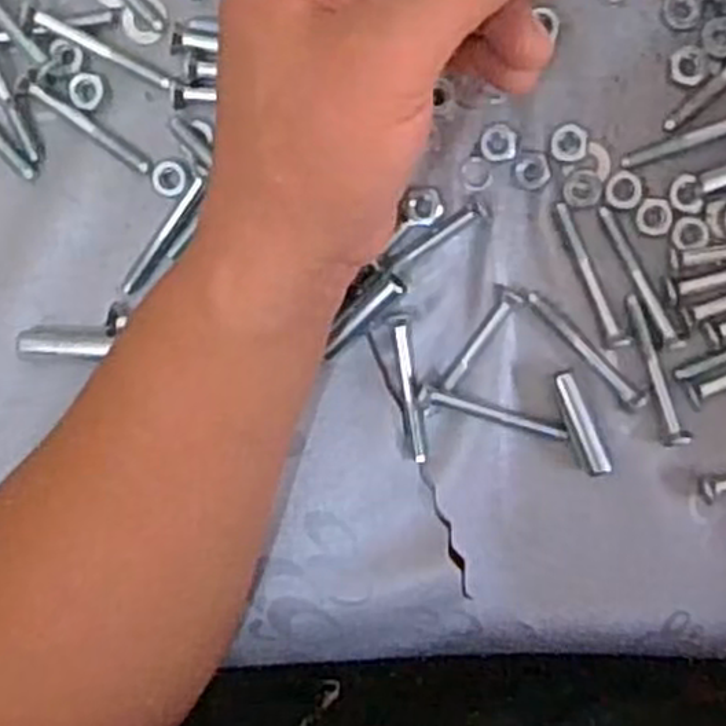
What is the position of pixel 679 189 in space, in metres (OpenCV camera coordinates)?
(0.111, -0.061, 0.346)

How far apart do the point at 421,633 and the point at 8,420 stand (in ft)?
0.591

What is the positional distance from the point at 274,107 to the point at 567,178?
130mm

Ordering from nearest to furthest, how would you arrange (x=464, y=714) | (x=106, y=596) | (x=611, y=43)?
(x=106, y=596) < (x=611, y=43) < (x=464, y=714)

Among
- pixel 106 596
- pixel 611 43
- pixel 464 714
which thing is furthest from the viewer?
pixel 464 714

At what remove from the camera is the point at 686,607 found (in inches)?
14.40

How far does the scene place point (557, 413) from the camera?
360 millimetres

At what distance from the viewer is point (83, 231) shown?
0.380m

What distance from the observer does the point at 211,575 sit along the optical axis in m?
0.329

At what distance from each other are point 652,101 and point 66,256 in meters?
0.223

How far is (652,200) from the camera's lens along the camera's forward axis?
346 millimetres

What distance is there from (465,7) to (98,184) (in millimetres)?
174

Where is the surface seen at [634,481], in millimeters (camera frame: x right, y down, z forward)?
(100, 44, 361)

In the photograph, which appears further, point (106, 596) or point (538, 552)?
point (538, 552)

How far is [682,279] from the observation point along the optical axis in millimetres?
345

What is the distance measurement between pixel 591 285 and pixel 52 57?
0.694ft

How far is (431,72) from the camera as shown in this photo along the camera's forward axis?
258 mm

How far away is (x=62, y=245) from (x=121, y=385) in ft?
0.333

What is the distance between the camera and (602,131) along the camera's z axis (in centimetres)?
35.1

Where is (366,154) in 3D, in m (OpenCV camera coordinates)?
(0.001, -0.055, 0.262)

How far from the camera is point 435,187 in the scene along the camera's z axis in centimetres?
35.8

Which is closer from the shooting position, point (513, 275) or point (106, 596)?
point (106, 596)

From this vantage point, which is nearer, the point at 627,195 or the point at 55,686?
the point at 55,686
